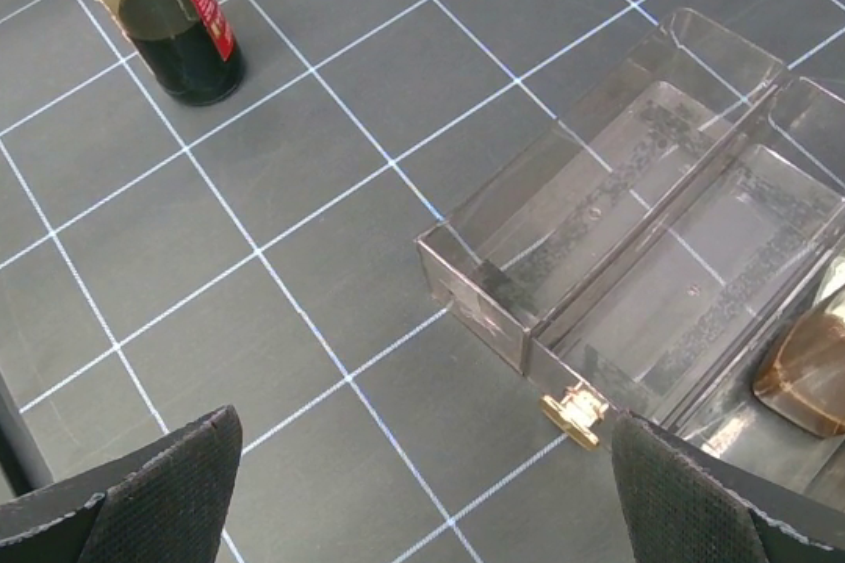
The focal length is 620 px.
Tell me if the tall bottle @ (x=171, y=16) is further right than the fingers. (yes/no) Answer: No.
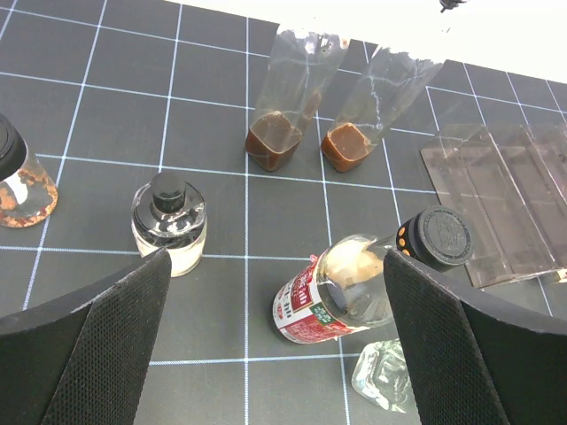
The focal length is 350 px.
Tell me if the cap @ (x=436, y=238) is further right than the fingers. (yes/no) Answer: Yes.
